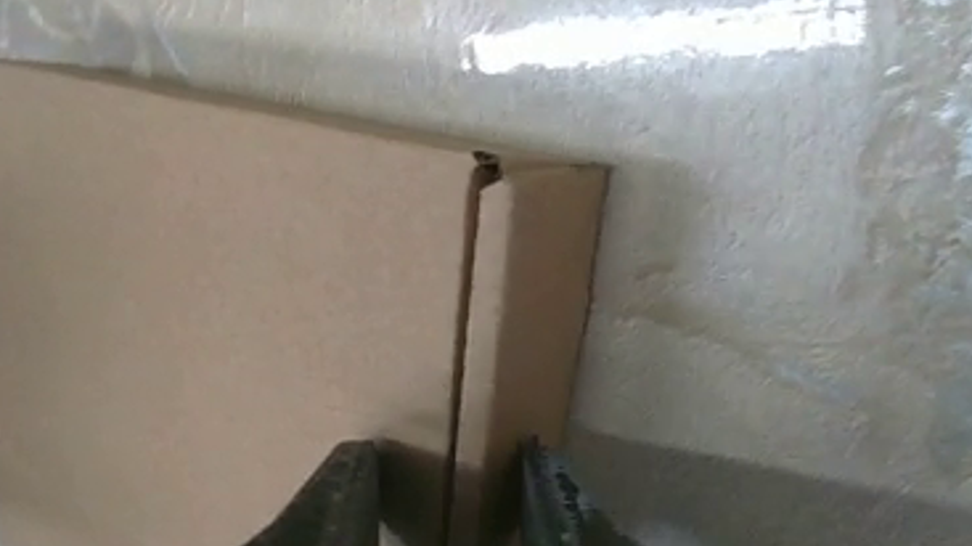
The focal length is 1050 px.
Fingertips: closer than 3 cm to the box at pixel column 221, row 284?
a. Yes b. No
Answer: b. No
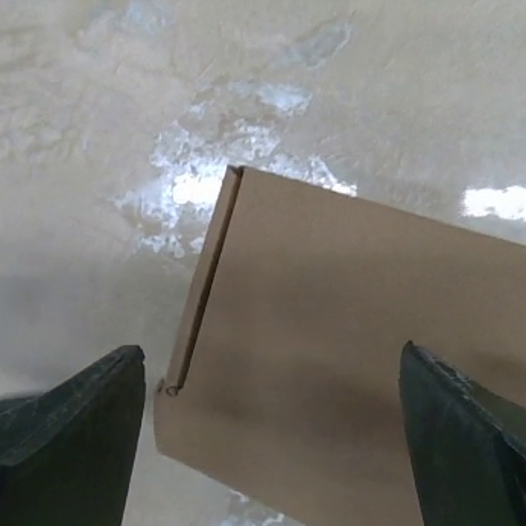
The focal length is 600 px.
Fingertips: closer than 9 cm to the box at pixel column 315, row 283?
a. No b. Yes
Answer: b. Yes
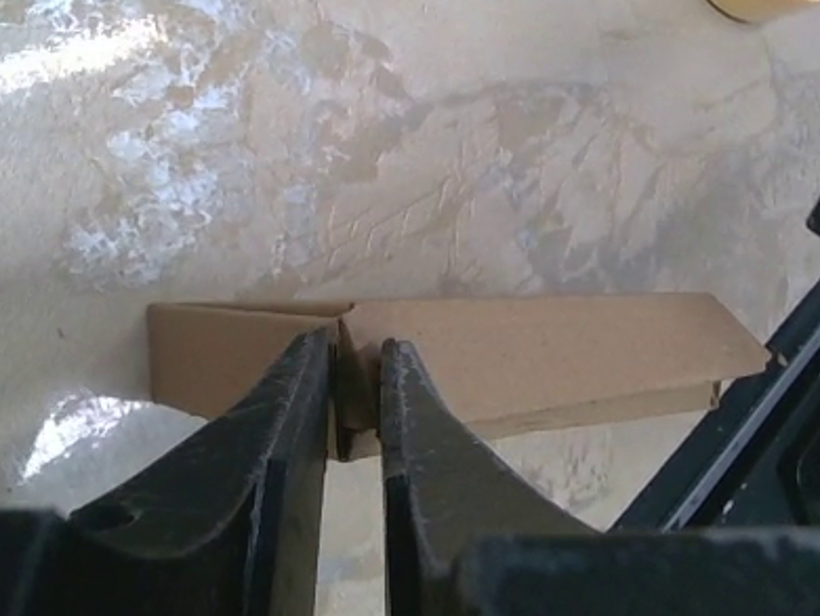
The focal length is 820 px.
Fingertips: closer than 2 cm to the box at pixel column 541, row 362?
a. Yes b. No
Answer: b. No
